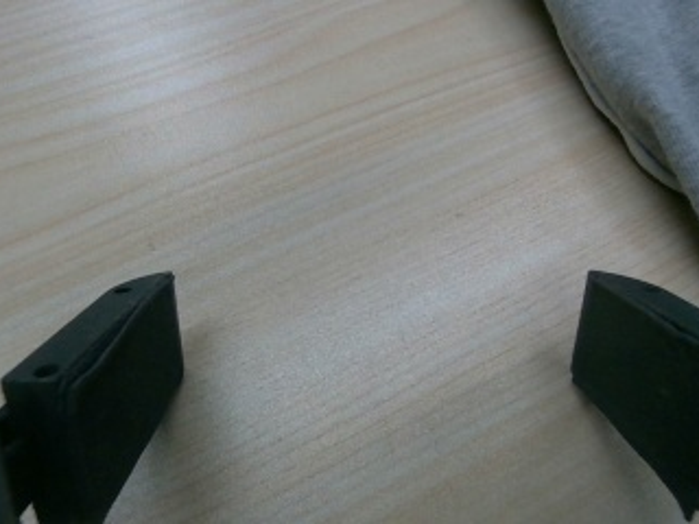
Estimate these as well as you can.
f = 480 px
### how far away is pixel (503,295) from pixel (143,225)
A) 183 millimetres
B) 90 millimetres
B)

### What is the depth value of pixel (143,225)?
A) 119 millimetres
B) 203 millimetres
A)

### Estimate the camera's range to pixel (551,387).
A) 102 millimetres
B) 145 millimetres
A)

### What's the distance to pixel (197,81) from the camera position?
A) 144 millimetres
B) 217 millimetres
A)

